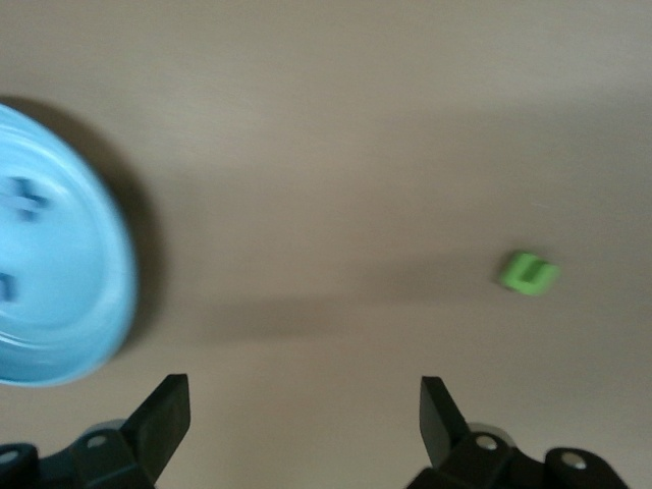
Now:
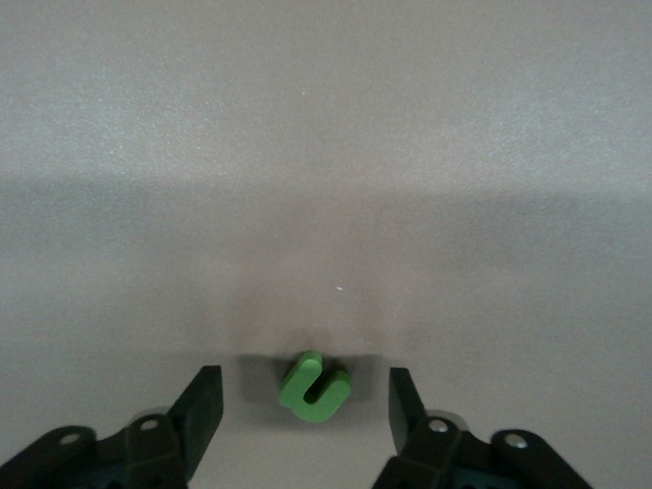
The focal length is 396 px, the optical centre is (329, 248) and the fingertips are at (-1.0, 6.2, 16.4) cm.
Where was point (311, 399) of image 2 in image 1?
[525, 279]
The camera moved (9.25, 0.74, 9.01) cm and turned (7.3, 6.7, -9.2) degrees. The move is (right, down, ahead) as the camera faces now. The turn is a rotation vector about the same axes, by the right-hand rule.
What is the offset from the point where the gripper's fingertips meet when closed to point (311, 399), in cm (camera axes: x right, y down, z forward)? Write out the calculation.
In image 1: (525, 279)
Lens distortion: small
Without the rotation = (525, 279) rotated by (-7.3, -6.7, 9.2) degrees = (463, 354)
Disparity in x = 463 − 311 = 152 px
Pixels from centre = 463 − 329 = 134 px
Depth = (focal length × move right − pixels from centre × move ahead) / disparity = (396 × 9.25 − 134 × 9.01) / 152 = (3663 − 1207.34) / 152 = 2455.66 / 152 = 16.2 cm
Right of the camera = (x − centre x) × depth / focal length = (311 − 329) × 16.2 / 396 = -0.7 cm
Down from the camera = (y − centre y) × depth / focal length = (399 − 248) × 16.2 / 396 = 6.2 cm
Offset = (right, down, depth) − fingertips = (-0.7, 6.2, 16.2) − (-1.0, 6.2, 16.4) = (0.3, 0.0, -0.2) cm
Would the fingertips close on that exact spot? yes
